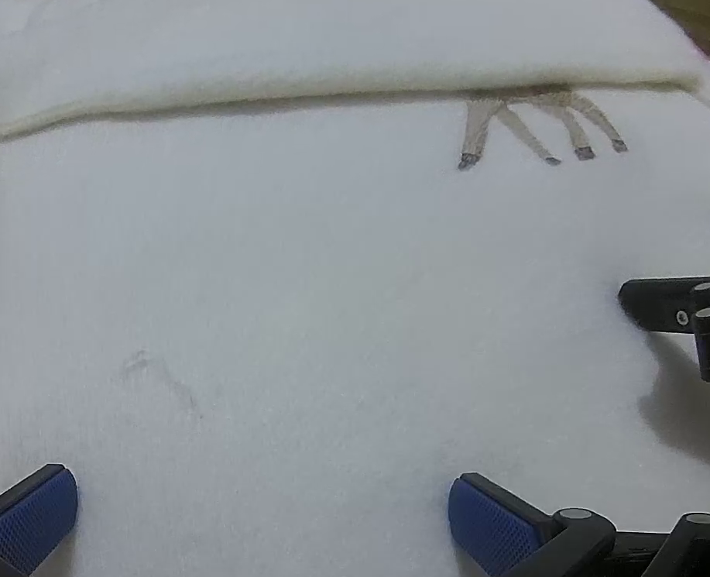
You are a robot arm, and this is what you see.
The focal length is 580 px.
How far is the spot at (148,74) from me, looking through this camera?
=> Close to 22.3 cm.
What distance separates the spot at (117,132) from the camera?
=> It's 21.5 cm away.
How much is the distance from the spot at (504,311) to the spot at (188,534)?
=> About 11.7 cm apart.
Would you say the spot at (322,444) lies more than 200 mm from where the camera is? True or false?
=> False
